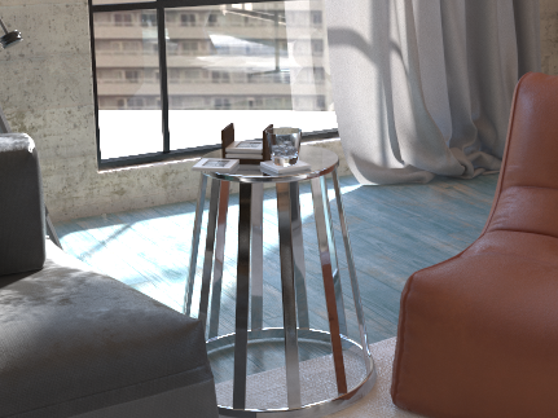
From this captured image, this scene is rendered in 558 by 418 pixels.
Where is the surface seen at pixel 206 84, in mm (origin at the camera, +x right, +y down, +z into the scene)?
(-300, -520, 4850)

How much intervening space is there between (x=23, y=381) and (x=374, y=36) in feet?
9.11

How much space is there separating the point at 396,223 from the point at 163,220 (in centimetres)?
91

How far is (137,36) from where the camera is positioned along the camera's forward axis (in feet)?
15.3

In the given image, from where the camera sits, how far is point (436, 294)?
2.80 meters

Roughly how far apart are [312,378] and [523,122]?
0.93 m

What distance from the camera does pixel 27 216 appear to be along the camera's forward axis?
291 centimetres

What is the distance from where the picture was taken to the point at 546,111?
3165 millimetres

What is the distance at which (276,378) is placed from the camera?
3.14 m

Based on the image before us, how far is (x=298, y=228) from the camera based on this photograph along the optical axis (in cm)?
324

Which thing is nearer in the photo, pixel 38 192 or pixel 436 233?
pixel 38 192

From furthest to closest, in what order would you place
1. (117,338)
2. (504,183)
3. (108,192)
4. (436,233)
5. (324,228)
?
(108,192) → (436,233) → (504,183) → (324,228) → (117,338)

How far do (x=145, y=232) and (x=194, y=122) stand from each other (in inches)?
24.7

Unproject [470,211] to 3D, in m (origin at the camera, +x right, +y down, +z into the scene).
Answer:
(0.77, 0.01, 4.59)

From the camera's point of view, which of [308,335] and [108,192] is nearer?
[308,335]

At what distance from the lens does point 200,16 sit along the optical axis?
4.76m

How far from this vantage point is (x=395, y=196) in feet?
15.9

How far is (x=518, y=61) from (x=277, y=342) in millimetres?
2392

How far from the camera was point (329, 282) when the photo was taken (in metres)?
2.91

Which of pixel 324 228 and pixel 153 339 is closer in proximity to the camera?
pixel 153 339

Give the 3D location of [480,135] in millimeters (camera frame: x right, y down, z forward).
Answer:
(912, -332, 5132)

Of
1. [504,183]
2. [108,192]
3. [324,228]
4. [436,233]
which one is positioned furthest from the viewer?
[108,192]

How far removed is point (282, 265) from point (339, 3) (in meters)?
2.23
